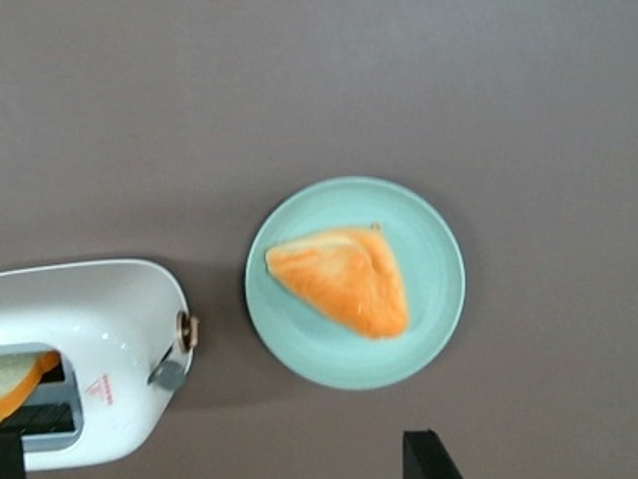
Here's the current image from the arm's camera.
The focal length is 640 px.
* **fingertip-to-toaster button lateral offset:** Left by 62 mm
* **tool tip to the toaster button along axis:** 317 mm
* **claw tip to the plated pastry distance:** 414 mm
